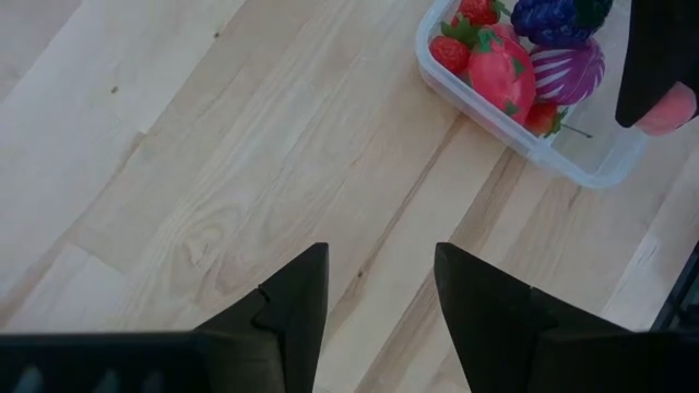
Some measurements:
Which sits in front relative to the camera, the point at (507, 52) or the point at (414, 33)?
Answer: point at (507, 52)
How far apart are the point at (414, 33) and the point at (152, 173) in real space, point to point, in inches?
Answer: 9.0
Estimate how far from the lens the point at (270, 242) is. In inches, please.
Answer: 10.3
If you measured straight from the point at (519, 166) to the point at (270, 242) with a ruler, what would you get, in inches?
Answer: 8.1
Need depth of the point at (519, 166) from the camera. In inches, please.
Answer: 11.2
